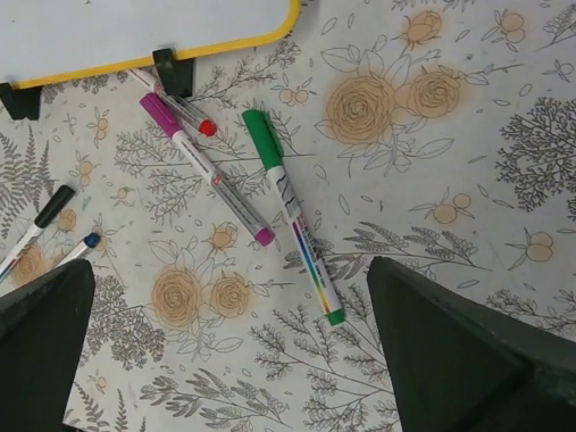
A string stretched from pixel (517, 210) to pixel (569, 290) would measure 0.045 metres.
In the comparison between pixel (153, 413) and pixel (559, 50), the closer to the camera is pixel (559, 50).
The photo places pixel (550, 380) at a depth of 0.070 metres.
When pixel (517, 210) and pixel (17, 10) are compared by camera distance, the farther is pixel (17, 10).
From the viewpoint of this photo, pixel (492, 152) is 0.271 metres away.
